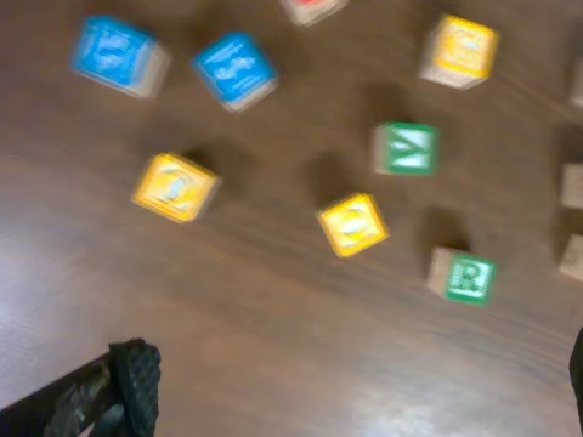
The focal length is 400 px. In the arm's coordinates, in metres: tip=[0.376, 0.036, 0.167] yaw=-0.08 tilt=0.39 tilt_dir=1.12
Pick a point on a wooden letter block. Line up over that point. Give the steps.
Wooden letter block: at (350, 220)
Going straight down, the gripper lands at: (311, 245)
Gap right in the image ≈ 0.022 m
Gap up in the image ≈ 0.021 m
Image right, in the arm's axes = (cos(yaw), sin(yaw)) = (cos(-0.08), sin(-0.08)) = (0.997, -0.080)
Image up, in the arm's axes = (-sin(yaw), cos(yaw)) = (0.080, 0.997)
Move = gap right · image right + gap up · image up = 0.022 · (0.997, -0.080) + 0.021 · (0.080, 0.997) = (0.024, 0.019) m
New position = tip + move = (0.376, 0.036) + (0.024, 0.019) = (0.400, 0.055) m
Distance to move = √(0.024² + 0.019²) = 0.031 m
Already lined up (within 0.02 m)? 0.031 ≥ 0.02, so no
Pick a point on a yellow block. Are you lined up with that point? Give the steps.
Yellow block: at (173, 193)
Going straight down, the gripper lands at: (311, 245)
Gap right in the image ≈ -0.080 m
Gap up in the image ≈ 0.036 m
Image right, in the arm's axes = (cos(yaw), sin(yaw)) = (cos(-0.08), sin(-0.08)) = (0.997, -0.080)
Image up, in the arm's axes = (-sin(yaw), cos(yaw)) = (0.080, 0.997)
Move = gap right · image right + gap up · image up = -0.080 · (0.997, -0.080) + 0.036 · (0.080, 0.997) = (-0.077, 0.042) m
New position = tip + move = (0.376, 0.036) + (-0.077, 0.042) = (0.299, 0.078) m
Distance to move = √((-0.077)² + 0.042²) = 0.088 m
Lined up (within 0.02 m)? 0.088 ≥ 0.02, so no
